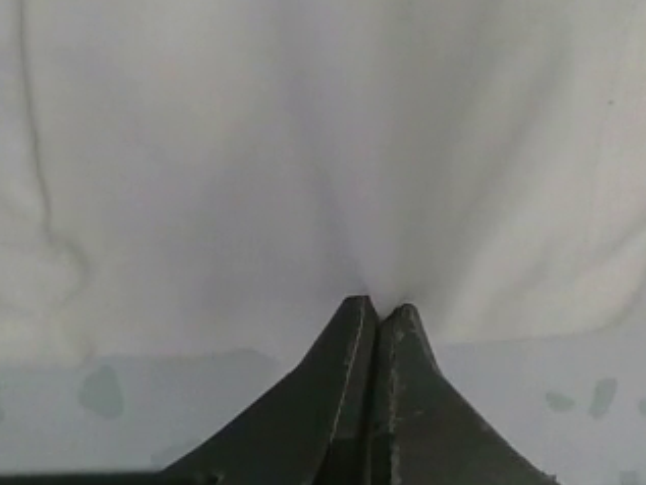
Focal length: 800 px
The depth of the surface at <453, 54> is 16.2 cm.
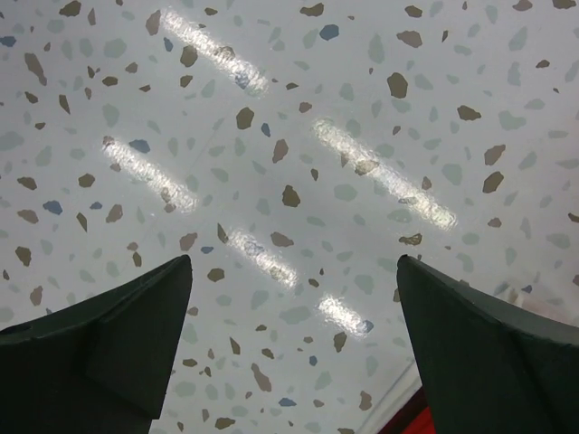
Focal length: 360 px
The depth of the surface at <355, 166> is 30.2 cm.
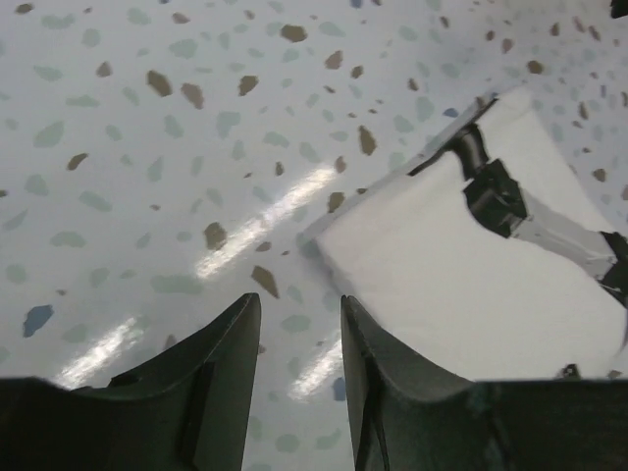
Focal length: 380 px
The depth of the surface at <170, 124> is 25.8 cm.
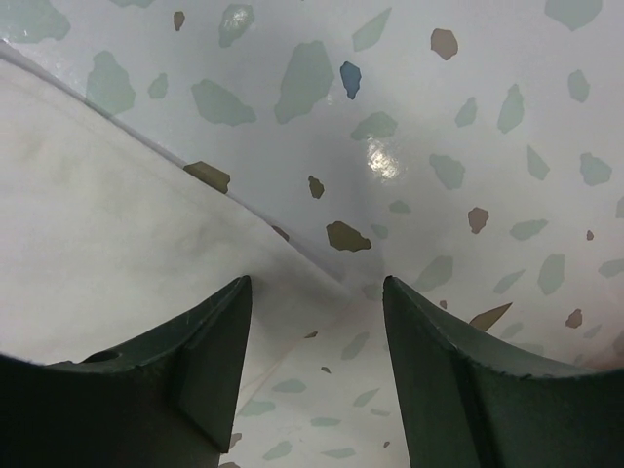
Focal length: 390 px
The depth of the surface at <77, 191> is 13.0 cm.
